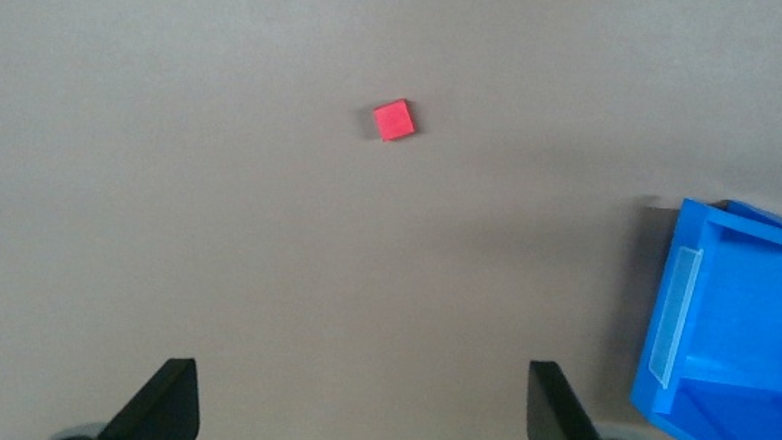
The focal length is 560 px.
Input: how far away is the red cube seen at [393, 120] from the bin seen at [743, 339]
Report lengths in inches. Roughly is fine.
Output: About 19 in.
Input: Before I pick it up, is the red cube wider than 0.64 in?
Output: Yes.
